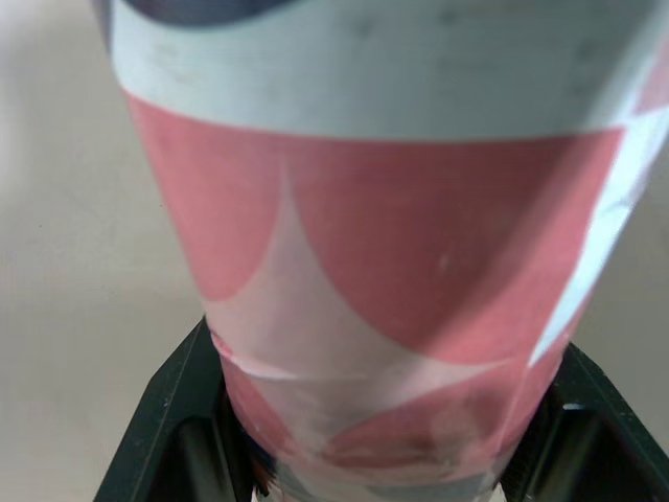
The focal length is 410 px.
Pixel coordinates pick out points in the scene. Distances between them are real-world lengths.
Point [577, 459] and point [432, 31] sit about 6.4 centimeters from each other.
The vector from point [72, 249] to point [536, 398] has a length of 12.1 centimeters.
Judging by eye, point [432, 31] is 3.7 centimeters from the camera.
